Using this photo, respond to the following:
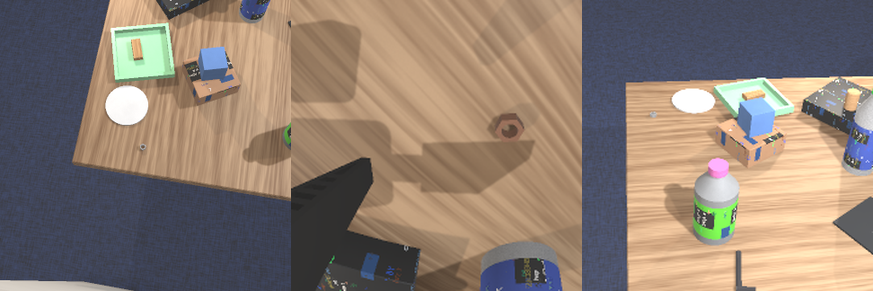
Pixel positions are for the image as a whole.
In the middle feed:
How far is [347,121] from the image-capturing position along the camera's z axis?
15.7 centimetres

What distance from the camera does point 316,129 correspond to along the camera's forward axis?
16.5cm

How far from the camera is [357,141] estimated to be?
16.4 centimetres

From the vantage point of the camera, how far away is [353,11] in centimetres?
11.9

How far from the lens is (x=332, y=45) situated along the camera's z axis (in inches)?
5.16

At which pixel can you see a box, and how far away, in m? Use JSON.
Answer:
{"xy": [369, 282], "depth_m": 0.203}

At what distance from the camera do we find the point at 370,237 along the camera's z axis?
0.722ft

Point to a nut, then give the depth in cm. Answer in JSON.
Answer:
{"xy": [509, 133], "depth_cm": 14.1}

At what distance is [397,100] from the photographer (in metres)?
0.144
